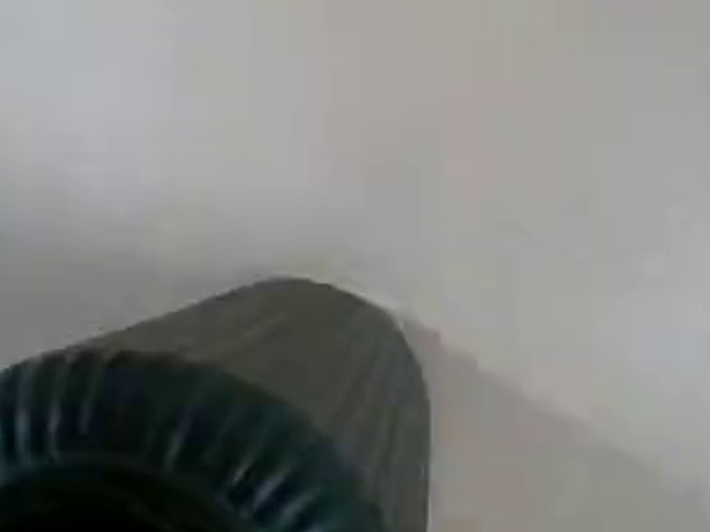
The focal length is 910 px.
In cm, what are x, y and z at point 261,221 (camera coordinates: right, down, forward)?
(-3.6, -1.7, 35.3)

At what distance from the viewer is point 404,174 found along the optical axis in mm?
347

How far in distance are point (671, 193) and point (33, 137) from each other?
248 millimetres

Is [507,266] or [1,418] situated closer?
[1,418]

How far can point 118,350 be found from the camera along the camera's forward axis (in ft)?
0.45

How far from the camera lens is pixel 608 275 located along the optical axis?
337mm

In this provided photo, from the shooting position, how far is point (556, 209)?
340 mm

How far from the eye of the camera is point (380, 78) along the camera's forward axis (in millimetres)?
349

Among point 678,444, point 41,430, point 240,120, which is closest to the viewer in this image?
point 41,430

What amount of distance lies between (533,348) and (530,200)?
0.06 meters

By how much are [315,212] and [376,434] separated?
17.8 cm

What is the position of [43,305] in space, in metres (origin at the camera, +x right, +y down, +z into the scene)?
(-0.121, 0.016, 0.362)

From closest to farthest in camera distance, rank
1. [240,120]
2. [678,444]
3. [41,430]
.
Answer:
[41,430], [678,444], [240,120]

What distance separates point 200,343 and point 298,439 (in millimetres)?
42

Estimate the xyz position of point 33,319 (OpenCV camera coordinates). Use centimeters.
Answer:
(-12.5, 2.1, 36.2)

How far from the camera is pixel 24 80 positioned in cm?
36.6

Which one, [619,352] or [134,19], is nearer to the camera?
[619,352]

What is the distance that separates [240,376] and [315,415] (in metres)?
0.01

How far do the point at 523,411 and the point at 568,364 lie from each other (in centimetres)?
2.4

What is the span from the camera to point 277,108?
0.35 metres

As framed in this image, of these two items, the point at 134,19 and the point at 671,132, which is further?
the point at 134,19

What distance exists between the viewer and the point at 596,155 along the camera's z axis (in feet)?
1.11

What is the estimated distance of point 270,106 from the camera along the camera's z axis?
354 millimetres
